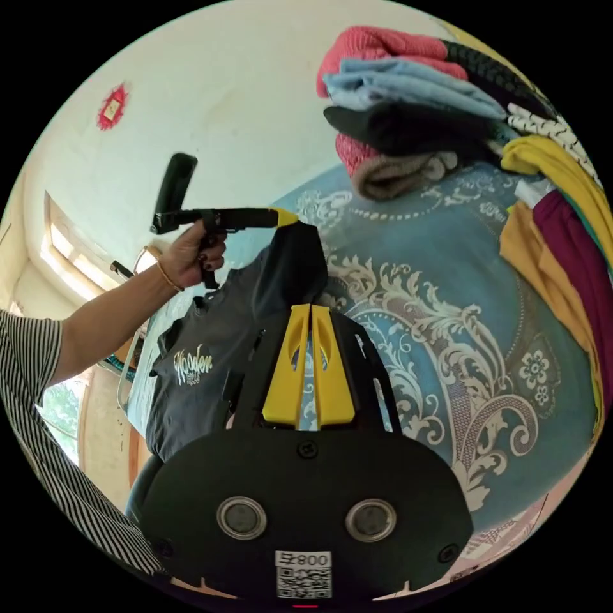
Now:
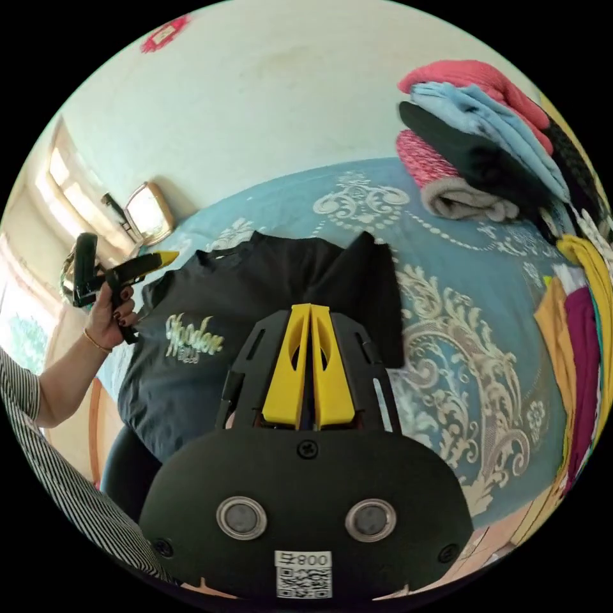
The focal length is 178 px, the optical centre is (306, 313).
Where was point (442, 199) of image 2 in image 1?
[372, 183]
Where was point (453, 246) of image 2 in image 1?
[393, 222]
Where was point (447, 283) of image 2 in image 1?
[383, 259]
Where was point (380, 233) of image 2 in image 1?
[324, 238]
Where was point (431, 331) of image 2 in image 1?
[365, 310]
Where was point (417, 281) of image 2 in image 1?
[353, 269]
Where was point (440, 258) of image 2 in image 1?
[376, 239]
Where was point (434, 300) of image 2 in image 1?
[369, 280]
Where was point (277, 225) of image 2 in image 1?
[251, 258]
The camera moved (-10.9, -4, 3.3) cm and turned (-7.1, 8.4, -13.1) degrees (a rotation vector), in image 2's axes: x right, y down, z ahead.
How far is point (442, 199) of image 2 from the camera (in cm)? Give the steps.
Match in image 1: (372, 183)
Lens distortion: too large to triangulate
Depth by eye ≈ 23.1 cm
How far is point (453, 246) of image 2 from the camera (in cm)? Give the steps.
Match in image 1: (393, 222)
Lens distortion: too large to triangulate
Depth by eye ≈ 23.0 cm
